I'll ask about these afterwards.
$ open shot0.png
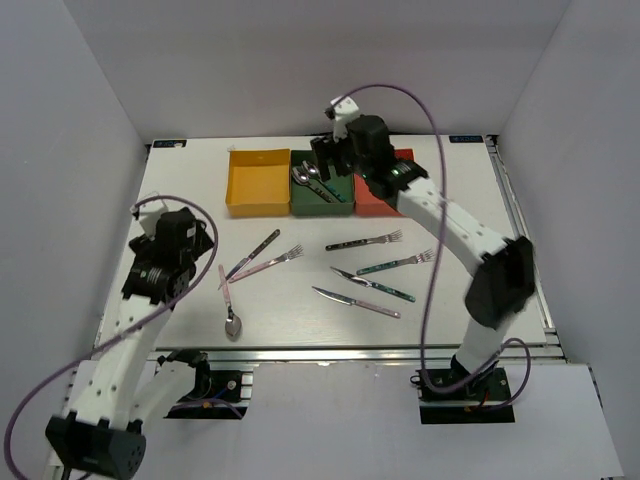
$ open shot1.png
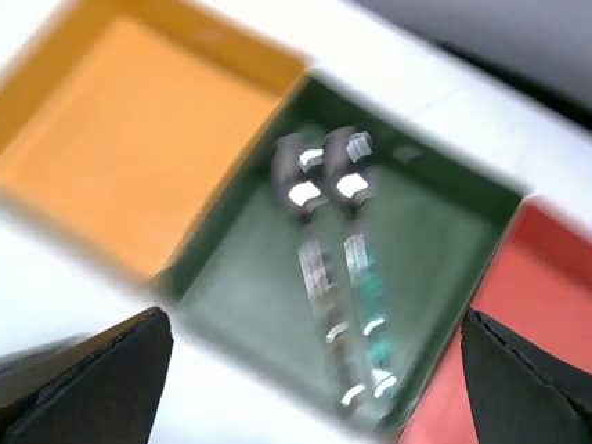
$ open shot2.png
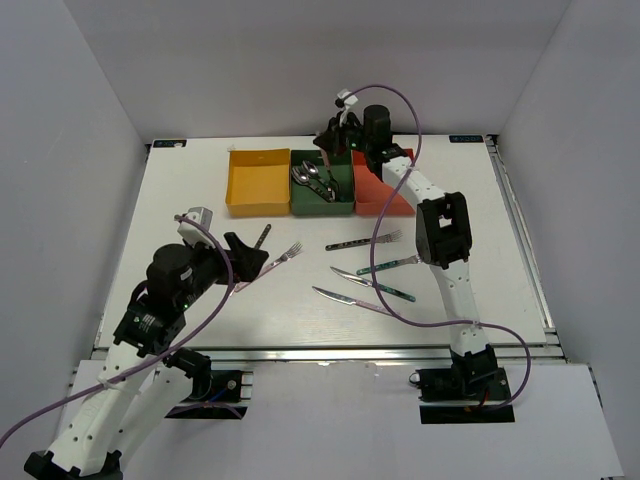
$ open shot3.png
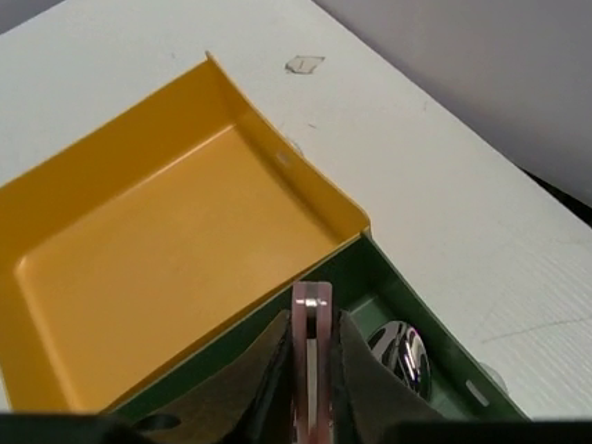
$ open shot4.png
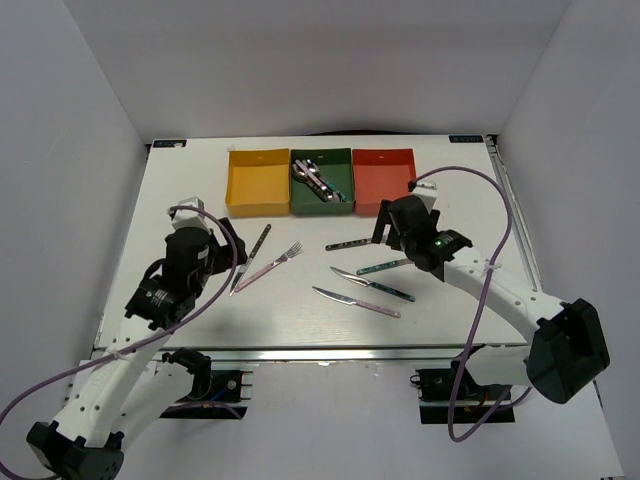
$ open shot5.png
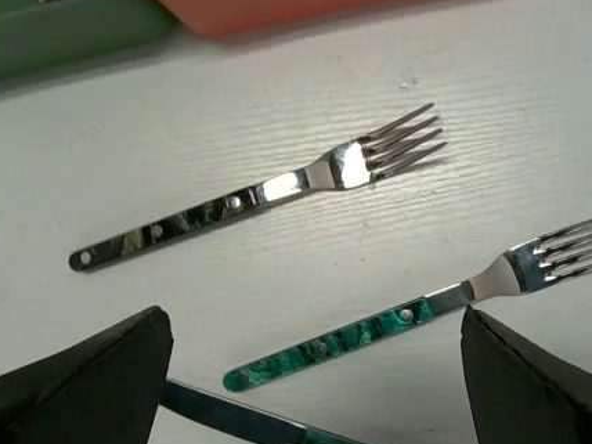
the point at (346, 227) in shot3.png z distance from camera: 31 cm.
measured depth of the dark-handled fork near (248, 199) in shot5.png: 28 cm.
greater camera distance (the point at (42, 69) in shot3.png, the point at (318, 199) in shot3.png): The point at (42, 69) in shot3.png.
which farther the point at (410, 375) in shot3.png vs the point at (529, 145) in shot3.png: The point at (529, 145) in shot3.png.
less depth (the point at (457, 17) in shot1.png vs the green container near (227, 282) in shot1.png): The green container near (227, 282) in shot1.png.
